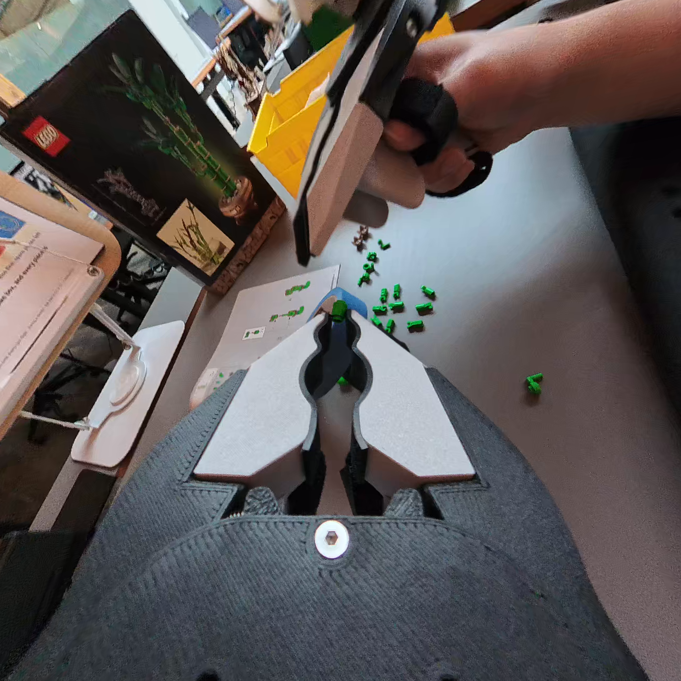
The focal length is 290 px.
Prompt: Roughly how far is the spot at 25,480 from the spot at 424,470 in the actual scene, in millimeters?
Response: 3168 mm.

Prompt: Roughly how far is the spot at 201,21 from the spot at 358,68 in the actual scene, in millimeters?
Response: 4903 mm.

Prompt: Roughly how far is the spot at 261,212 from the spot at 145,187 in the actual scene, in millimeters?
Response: 158 mm.

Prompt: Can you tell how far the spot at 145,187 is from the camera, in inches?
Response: 14 in.

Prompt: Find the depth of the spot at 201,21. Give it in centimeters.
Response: 323 cm.

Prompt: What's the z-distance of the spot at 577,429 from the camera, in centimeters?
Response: 17 cm.

